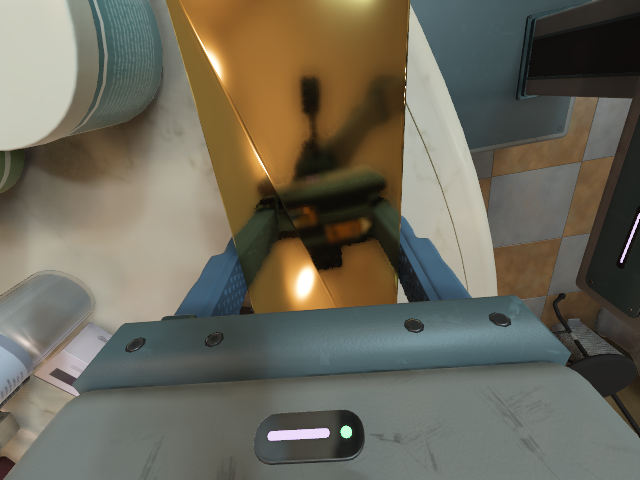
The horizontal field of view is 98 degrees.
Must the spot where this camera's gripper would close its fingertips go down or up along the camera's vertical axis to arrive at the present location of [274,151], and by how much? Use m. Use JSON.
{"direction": "up", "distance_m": 0.032}

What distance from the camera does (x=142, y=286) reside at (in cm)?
25.1

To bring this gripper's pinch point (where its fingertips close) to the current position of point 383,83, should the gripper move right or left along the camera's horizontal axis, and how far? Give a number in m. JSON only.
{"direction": "right", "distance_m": 0.022}

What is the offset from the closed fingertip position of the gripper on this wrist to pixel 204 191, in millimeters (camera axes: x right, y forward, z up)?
(-86, 44, 34)

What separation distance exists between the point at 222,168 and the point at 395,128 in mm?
68

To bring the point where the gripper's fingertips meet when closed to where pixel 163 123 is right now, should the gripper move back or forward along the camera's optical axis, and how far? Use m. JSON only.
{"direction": "forward", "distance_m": 0.022}

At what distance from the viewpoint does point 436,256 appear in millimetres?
116

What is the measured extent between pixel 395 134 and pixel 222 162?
0.07 m

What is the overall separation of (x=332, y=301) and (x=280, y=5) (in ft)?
0.39

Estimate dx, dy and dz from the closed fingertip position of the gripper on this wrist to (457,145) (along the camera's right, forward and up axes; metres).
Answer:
(0.095, 0.029, 0.063)

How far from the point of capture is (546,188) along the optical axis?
1113mm

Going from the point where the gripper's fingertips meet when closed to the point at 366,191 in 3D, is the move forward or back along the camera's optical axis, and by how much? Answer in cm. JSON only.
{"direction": "back", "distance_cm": 5.0}

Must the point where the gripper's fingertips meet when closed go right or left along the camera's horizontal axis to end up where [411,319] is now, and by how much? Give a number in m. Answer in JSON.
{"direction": "right", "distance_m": 0.023}

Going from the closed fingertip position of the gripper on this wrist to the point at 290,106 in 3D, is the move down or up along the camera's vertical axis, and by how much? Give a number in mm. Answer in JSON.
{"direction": "up", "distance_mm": 45}

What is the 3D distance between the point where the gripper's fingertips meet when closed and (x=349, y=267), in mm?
38

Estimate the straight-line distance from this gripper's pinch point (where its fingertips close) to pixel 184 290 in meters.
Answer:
0.16

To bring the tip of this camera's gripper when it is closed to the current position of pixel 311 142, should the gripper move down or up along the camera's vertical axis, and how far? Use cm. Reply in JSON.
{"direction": "up", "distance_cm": 3.5}

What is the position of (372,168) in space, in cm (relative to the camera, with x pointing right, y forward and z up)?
(2.1, 11.0, 2.8)

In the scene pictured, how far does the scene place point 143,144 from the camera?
0.630 ft

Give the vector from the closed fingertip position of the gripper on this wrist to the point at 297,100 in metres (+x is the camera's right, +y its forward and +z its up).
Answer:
(-0.008, -0.066, 0.047)
